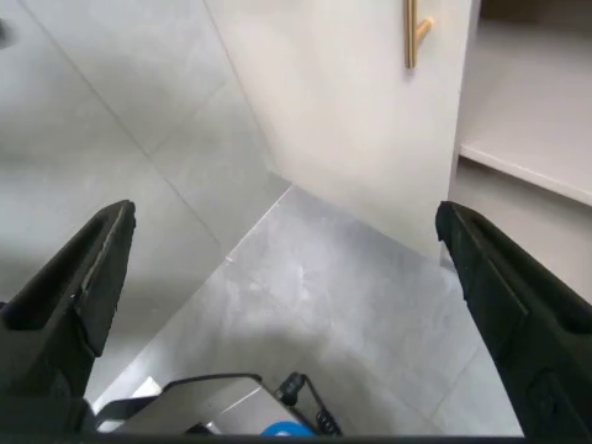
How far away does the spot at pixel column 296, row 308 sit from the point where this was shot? Somewhere near 0.864m.
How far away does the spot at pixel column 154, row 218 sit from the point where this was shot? Somewhere near 0.729m.
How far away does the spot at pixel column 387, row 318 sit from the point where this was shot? Somewhere near 0.802m.
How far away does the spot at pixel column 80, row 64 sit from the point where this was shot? Somewhere near 0.505m.
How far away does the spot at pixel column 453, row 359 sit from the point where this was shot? Somewhere near 0.739m.
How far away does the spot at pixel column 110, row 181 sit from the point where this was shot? Somewhere near 0.630m.
